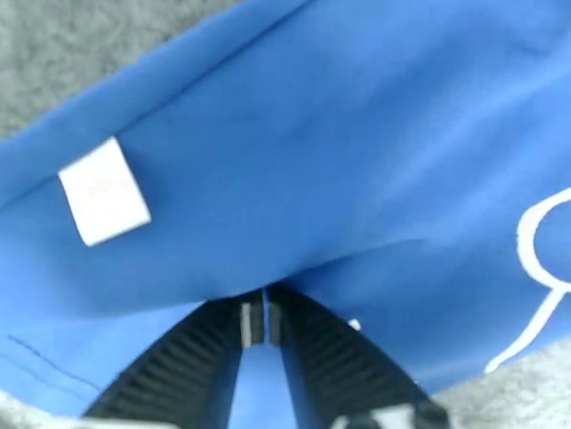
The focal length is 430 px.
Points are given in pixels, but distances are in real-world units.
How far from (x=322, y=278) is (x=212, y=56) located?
0.06 m

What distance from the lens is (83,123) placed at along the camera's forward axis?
0.308ft

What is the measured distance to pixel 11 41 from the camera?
0.09 m

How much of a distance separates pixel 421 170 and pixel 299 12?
0.05 metres

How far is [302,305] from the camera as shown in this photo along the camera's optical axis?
11.1 cm

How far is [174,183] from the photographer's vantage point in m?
0.10

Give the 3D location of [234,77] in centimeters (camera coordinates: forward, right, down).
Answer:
(9.3, -1.1, -2.9)

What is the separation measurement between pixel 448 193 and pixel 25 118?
0.10 m

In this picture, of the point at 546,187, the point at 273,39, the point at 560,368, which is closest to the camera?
the point at 273,39

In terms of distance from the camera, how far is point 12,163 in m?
0.10

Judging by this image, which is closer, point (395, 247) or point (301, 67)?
point (301, 67)

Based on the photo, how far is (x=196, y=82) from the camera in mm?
93

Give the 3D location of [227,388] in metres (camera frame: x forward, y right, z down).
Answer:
(0.098, -0.013, 0.039)

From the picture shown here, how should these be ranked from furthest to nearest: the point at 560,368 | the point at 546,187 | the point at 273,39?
the point at 560,368 → the point at 546,187 → the point at 273,39

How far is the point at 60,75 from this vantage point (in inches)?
3.75

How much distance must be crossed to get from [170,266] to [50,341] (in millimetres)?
45

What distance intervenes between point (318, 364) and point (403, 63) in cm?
6.7

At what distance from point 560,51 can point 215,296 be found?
0.10 m

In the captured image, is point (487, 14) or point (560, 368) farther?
point (560, 368)

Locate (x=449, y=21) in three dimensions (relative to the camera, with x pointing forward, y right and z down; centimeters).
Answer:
(9.1, 3.4, -4.0)

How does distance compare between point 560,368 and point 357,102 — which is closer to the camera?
point 357,102

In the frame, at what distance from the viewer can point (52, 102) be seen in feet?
0.32

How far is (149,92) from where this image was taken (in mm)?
92
